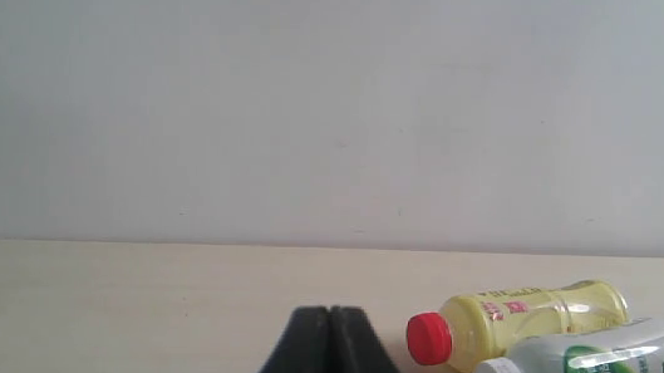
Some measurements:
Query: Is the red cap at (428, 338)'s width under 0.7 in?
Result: Nope.
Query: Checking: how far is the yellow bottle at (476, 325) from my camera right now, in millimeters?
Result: 489 mm or so.
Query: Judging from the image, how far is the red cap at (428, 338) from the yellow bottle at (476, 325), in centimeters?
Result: Around 3.9 cm.
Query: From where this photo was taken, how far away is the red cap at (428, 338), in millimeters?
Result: 491 mm or so.
